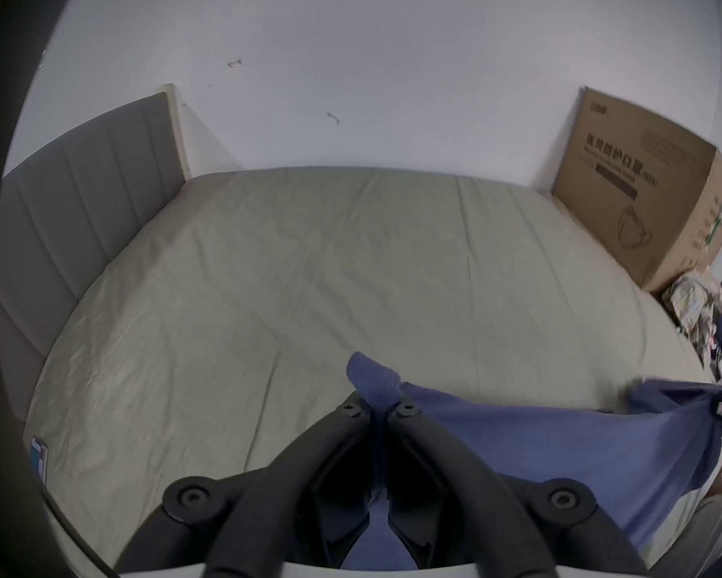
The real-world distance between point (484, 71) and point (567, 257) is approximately 655 mm.
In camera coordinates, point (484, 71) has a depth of 580 mm.
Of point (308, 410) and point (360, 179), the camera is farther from point (360, 179).
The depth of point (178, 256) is 474 mm.
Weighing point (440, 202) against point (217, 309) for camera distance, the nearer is point (217, 309).
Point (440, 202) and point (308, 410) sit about 607 mm from each other.
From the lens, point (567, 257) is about 522 mm away.
